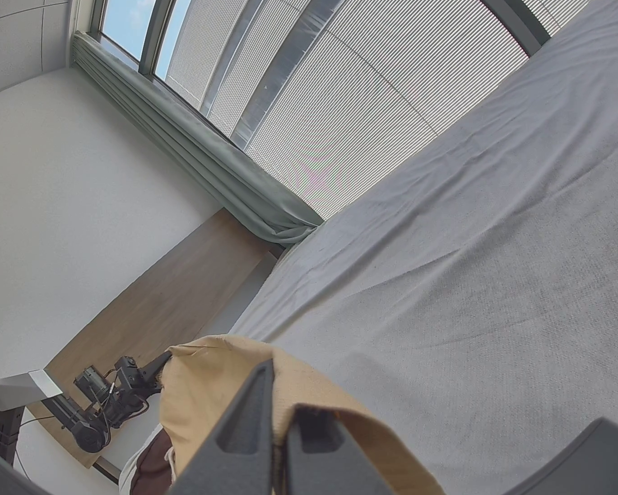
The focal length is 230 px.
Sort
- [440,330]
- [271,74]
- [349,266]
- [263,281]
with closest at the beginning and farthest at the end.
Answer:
[440,330] → [349,266] → [271,74] → [263,281]

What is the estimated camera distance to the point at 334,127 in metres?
1.02

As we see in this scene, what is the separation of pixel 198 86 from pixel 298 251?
1.13 m

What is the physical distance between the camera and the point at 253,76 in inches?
38.61

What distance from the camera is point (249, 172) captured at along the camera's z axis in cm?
120.5

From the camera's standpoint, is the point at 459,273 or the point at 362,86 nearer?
the point at 459,273

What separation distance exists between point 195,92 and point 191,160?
42.9 centimetres

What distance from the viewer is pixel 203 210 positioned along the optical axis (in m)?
1.31

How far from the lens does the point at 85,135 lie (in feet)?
3.28

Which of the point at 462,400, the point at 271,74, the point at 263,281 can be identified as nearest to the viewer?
the point at 462,400

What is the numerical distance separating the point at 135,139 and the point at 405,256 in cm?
173.7

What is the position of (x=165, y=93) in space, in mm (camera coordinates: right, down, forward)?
(-858, -949, 1096)

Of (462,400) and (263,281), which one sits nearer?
(462,400)

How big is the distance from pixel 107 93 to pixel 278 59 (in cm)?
140.5

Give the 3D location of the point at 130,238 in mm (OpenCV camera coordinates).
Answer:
(-909, -41, 983)

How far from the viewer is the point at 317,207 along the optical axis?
1.31 m

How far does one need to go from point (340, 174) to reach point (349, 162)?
76 millimetres

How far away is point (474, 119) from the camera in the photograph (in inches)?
22.62

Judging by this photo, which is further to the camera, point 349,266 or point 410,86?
point 410,86

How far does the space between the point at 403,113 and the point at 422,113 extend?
0.08m

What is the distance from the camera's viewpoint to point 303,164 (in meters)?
1.18

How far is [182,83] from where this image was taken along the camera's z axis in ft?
3.66

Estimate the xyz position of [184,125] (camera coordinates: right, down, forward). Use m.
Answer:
(-0.696, -0.695, 1.112)
